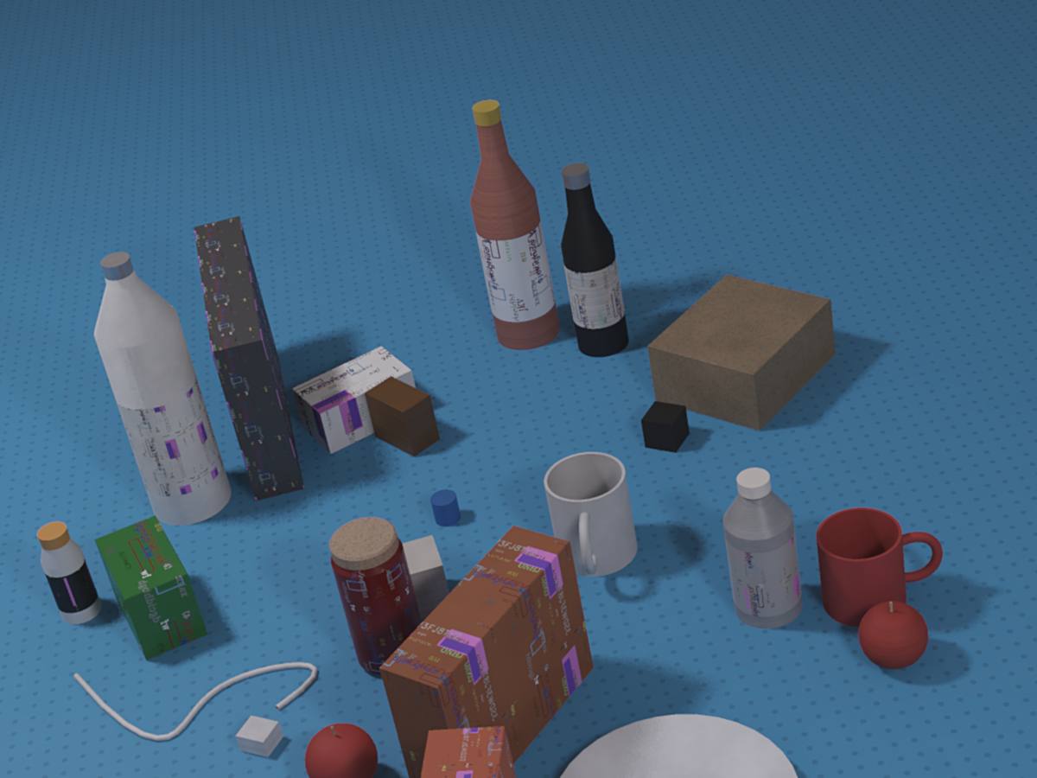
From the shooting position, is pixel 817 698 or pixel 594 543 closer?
pixel 817 698

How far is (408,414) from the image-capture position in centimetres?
212.9

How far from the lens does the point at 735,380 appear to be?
2.07m

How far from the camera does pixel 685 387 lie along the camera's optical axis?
6.980 ft

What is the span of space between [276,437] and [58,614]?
0.29m

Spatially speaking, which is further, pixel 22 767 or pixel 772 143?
pixel 772 143

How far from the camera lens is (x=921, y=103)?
2652 mm

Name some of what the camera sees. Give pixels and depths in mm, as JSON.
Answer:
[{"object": "bottle", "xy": [67, 575], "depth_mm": 1974}]

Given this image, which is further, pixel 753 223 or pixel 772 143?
pixel 772 143

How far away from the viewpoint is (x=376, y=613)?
181.4cm

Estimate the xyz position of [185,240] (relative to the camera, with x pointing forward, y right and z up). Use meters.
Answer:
(2.670, -0.456, 0.203)

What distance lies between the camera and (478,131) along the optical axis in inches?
85.67

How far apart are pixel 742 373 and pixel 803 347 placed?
101mm

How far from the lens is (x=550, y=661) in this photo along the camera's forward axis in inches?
69.17

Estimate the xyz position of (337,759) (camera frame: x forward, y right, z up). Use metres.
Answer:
(1.706, -0.158, -0.324)

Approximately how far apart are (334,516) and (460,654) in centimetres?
48.3

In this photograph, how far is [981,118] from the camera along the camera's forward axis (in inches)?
101.91

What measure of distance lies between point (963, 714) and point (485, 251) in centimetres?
81.8
